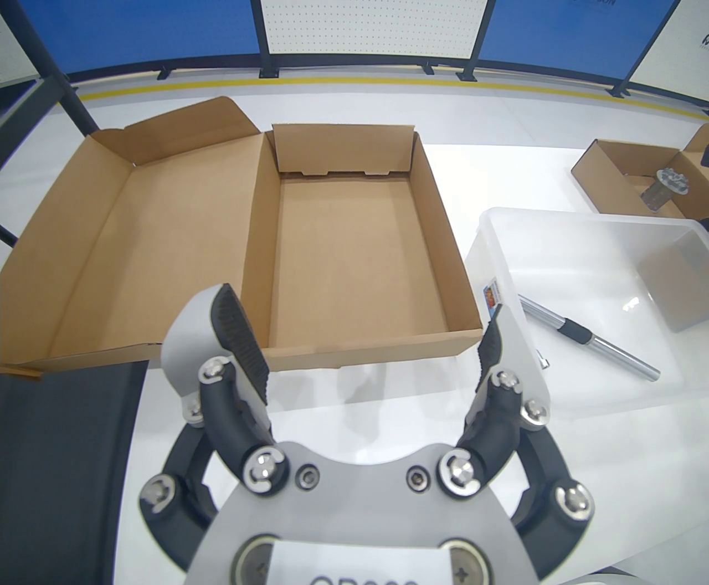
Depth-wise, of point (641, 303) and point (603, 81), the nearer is point (641, 303).
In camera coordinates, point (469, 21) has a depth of 1.4 m.
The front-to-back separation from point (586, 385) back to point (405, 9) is 1.1 m.
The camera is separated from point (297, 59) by 1.5 m.
